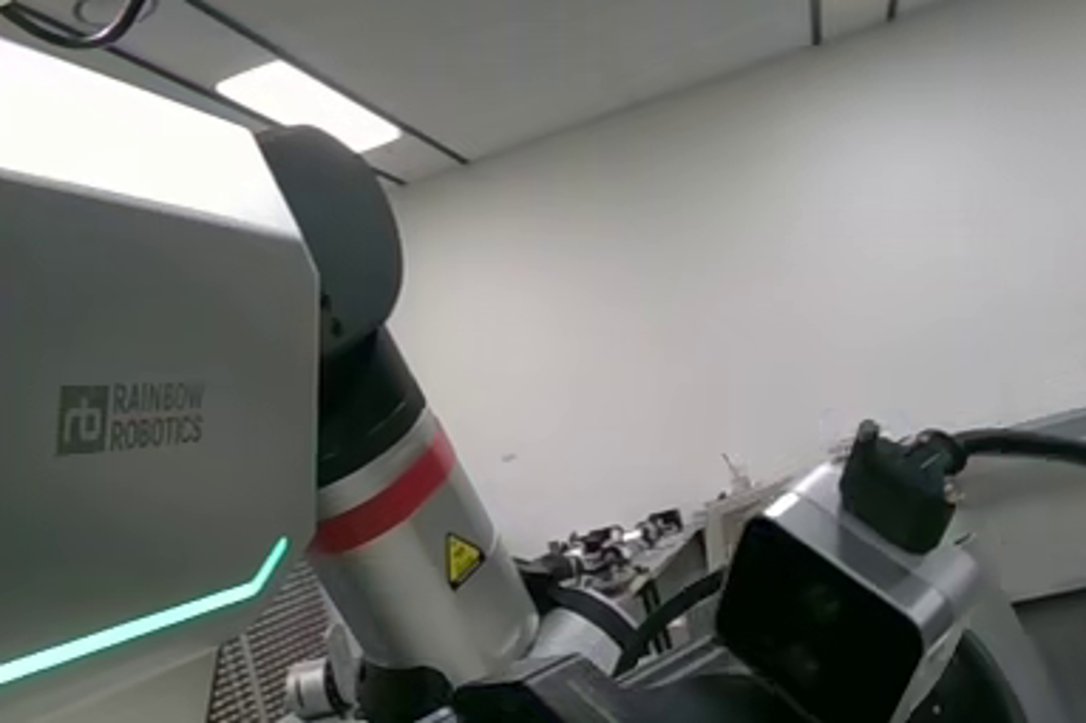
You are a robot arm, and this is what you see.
How wide is the black plug at (914, 497), so I know how far to open the claw? (in inches) Return JSON. Answer: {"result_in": 0.8}
